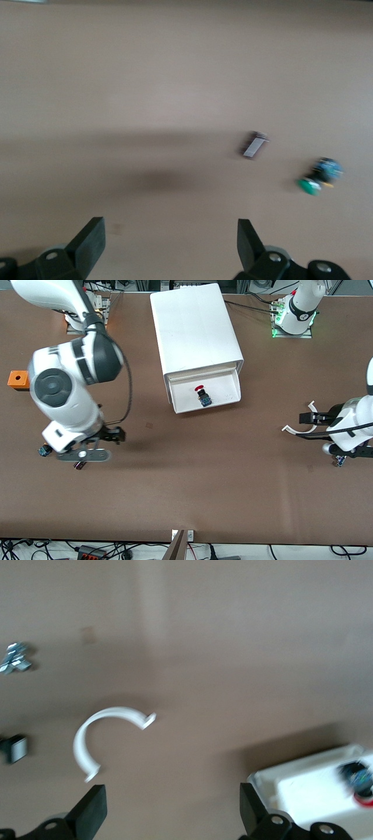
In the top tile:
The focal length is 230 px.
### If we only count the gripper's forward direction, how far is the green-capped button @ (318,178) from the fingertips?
0.27 metres.

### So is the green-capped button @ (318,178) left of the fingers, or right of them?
Right.

